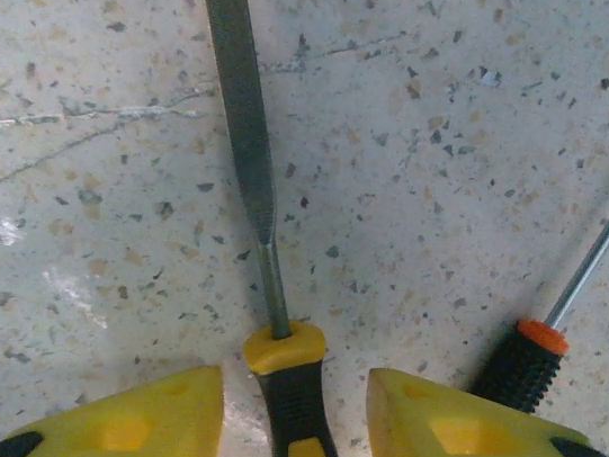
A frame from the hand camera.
Relative to the screwdriver @ column 521, row 368, the surface at column 598, row 403 is further back by two centimetres.
The distance of the file @ column 245, row 130 from the screwdriver @ column 521, row 368 is about eight centimetres.
The surface at column 118, row 99 appears at a camera distance of eight centimetres.
distance from the surface at column 280, row 122 to the surface at column 268, row 306 is roughly four centimetres
The range from the camera to the file @ column 245, row 130 is eight centimetres.
The surface at column 400, row 249 lies at roughly ten centimetres from the camera.
Relative to the camera, the surface at column 280, row 122 sits at a depth of nine centimetres.
By my estimate, the surface at column 8, row 411 is nine centimetres from the camera.
